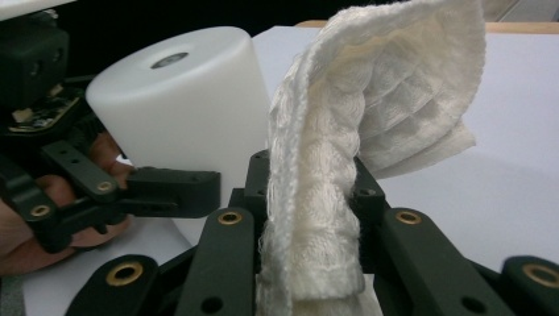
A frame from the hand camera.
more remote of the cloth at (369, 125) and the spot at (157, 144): the spot at (157, 144)
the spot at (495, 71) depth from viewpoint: 276 millimeters
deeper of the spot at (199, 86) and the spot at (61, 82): the spot at (61, 82)
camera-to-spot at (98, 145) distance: 187 millimeters
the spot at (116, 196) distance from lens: 125 millimeters
